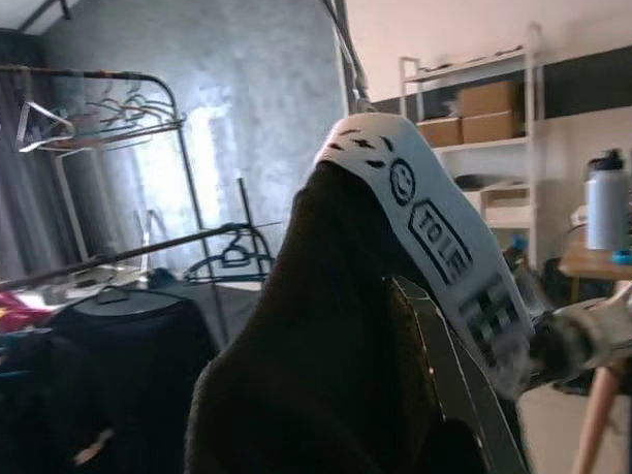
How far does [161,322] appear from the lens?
34.37 inches

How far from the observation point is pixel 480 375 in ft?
0.249

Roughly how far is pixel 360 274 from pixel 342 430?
1.59 inches

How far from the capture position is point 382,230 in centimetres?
12.6

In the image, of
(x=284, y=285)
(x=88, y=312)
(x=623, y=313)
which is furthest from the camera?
(x=88, y=312)

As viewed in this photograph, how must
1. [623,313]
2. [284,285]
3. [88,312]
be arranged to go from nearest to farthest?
[284,285] → [623,313] → [88,312]

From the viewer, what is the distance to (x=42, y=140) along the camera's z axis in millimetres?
1104

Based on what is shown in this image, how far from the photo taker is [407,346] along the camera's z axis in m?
0.086

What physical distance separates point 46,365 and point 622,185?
1328 millimetres

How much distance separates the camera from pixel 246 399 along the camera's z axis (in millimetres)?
80

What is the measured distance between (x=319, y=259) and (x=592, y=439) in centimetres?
128.9

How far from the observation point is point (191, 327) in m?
0.897

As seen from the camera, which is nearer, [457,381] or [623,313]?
[457,381]

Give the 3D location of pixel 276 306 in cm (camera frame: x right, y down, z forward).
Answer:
(-0.9, 1.6, 9.8)

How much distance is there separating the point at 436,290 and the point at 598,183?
112.7cm

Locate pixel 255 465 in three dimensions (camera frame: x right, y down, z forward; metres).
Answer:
(-0.011, 0.042, 0.077)

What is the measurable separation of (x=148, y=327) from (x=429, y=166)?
2.783ft

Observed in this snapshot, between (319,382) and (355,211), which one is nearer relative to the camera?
(319,382)

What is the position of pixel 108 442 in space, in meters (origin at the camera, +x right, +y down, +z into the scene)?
(-0.389, 0.386, 0.783)

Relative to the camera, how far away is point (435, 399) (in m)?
0.069

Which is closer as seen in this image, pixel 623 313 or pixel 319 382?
pixel 319 382

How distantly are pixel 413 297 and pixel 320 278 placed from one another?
0.023 metres

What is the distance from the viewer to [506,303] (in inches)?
6.18
